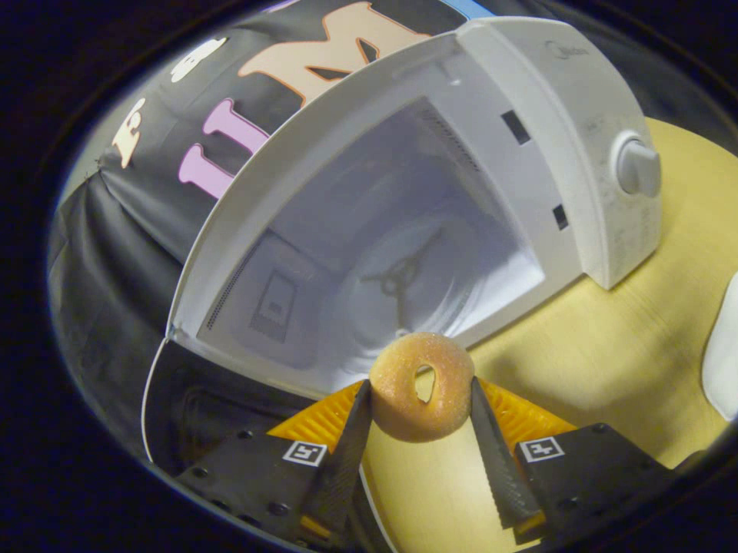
[request] Camera distance of the spot at column 298, row 342?
(A) 16.5 cm
(B) 9.6 cm
(C) 28.3 cm
(D) 5.6 cm
[reply] (C)
[request] Is it the case that the microwave oven at column 402, row 230 lies farther from the camera than the round turntable at column 402, row 292?
(A) No
(B) Yes
[reply] (B)
[request] Estimate depth: the sugared doughnut at column 422, row 385.
(A) 14.1 cm
(B) 23.7 cm
[reply] (B)
[request] Can you tell how far the yellow worktop at column 601, row 360 is from the camera?
(A) 11.6 cm
(B) 4.9 cm
(C) 7.6 cm
(D) 17.8 cm
[reply] (A)
[request] Could you figure out which of the spot at column 383, row 180 and the spot at column 240, row 344 is farther away?
(A) the spot at column 383, row 180
(B) the spot at column 240, row 344
[reply] (A)
[request] How far is the microwave oven at column 402, row 230 to the round turntable at column 402, row 292?
(A) 6.6 cm
(B) 28.6 cm
(C) 3.2 cm
(D) 13.8 cm
[reply] (D)
[request] What depth does the camera see the spot at column 350, row 402 at?
(A) 21.7 cm
(B) 11.2 cm
[reply] (B)
